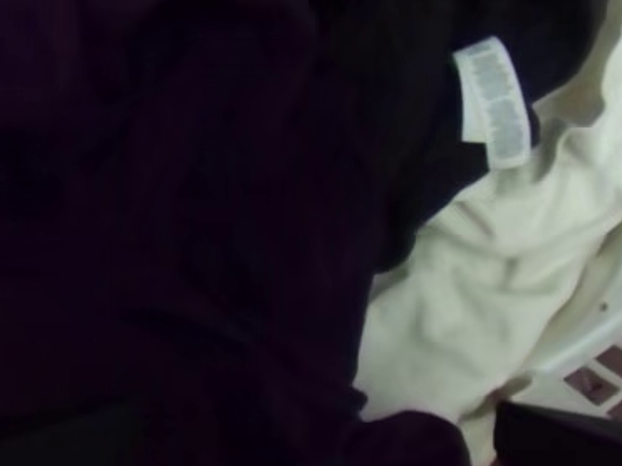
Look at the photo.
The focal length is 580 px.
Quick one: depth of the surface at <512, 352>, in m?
0.216 metres
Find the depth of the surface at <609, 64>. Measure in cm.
17.3 centimetres
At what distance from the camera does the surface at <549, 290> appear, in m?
0.212 metres
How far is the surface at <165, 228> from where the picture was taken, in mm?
158 millimetres
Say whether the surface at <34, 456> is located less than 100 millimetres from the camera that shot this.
yes
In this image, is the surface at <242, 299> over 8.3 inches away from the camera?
no
